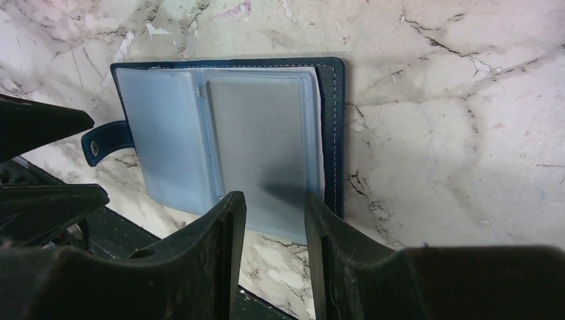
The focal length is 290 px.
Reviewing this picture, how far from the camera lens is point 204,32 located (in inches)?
5.96

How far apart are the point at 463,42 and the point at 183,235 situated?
11.5 centimetres

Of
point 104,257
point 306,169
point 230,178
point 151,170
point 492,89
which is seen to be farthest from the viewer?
point 104,257

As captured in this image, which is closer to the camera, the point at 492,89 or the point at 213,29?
the point at 492,89

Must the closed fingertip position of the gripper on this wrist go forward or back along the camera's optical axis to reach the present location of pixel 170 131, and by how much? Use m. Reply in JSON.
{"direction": "forward", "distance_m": 0.029}

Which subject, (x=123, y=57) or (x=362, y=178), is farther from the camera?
(x=123, y=57)

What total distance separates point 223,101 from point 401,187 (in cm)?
9.8

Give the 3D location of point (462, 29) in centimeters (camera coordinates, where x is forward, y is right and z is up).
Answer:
(9.9, 6.2, 4.6)

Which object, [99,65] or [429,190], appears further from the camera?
[99,65]

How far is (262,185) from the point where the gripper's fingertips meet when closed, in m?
0.015

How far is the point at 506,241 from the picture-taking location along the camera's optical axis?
0.118 metres

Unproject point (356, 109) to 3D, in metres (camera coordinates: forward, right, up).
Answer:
(0.128, 0.032, 0.023)

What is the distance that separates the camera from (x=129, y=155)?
232 millimetres

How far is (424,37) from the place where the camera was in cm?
10.5

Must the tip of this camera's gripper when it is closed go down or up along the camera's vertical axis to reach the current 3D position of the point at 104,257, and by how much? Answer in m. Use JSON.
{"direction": "down", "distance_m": 0.094}

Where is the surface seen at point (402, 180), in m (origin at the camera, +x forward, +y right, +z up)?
(0.130, 0.053, -0.009)

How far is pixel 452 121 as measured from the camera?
0.111 m

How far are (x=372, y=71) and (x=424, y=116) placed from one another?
0.028 meters

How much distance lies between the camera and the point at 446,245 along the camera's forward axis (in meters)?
0.132

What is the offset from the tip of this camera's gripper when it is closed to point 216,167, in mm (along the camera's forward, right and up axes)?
(24, -36, 16)

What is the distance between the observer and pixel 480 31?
9.7 cm

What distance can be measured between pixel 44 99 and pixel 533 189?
1.188ft

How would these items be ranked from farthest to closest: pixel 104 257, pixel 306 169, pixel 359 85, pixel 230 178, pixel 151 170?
pixel 104 257
pixel 151 170
pixel 230 178
pixel 306 169
pixel 359 85

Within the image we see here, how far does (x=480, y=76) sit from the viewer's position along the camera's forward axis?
4.01 inches

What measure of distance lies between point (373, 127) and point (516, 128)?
0.051 metres

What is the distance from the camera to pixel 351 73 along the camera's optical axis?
12.3 cm

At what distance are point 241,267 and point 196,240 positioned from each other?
14.3 cm
